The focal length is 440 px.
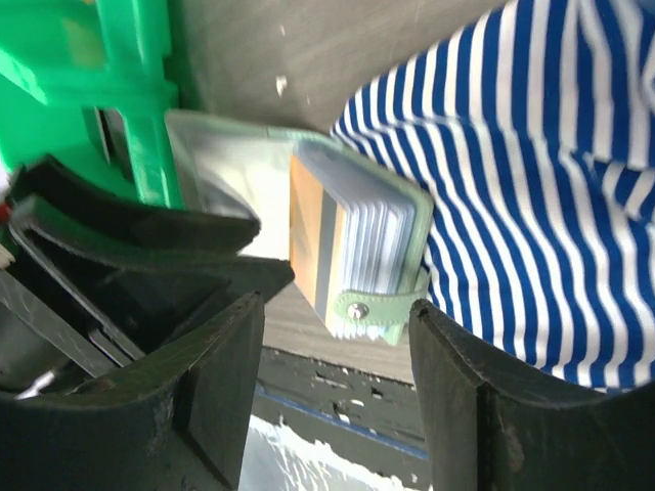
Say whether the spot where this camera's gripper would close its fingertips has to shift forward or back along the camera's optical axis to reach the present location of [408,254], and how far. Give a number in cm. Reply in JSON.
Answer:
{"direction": "forward", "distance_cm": 5.5}

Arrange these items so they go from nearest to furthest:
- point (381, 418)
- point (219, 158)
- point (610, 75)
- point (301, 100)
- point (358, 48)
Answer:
point (610, 75) < point (358, 48) < point (301, 100) < point (219, 158) < point (381, 418)

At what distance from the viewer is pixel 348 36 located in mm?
192

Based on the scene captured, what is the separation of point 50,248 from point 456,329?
14.9cm

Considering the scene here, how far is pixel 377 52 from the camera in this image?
187 mm

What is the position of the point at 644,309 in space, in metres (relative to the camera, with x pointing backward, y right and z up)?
(-0.144, 0.107, -0.022)

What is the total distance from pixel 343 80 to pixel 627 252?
5.37 inches

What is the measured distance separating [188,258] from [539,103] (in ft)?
0.501

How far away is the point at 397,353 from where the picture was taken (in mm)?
269

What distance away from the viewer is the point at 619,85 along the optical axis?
0.121 m

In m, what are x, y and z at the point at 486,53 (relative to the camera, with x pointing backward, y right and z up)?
(-0.141, 0.051, 0.062)

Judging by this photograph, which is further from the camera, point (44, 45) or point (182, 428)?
point (44, 45)

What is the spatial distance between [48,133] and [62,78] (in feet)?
0.547

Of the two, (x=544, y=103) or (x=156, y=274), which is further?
(x=156, y=274)

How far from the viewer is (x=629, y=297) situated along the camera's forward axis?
0.479ft

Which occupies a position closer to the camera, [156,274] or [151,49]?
[156,274]

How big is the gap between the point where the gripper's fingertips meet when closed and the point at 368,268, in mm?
61

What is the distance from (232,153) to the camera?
25.4 centimetres

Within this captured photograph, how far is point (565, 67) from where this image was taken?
0.419 ft

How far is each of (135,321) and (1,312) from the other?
0.170 feet

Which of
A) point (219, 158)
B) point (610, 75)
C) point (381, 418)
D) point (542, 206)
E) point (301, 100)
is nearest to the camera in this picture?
point (610, 75)

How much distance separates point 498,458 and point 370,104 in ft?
0.513

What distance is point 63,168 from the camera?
22.5 centimetres

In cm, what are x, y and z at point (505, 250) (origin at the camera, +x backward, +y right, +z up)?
(-17.5, 7.2, -0.2)

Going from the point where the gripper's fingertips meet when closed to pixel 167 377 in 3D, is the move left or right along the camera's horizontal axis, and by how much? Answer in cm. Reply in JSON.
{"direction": "left", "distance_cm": 3.1}

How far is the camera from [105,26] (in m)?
0.234

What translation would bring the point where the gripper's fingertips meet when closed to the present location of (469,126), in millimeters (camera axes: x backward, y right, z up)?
(-12, 50, 64)
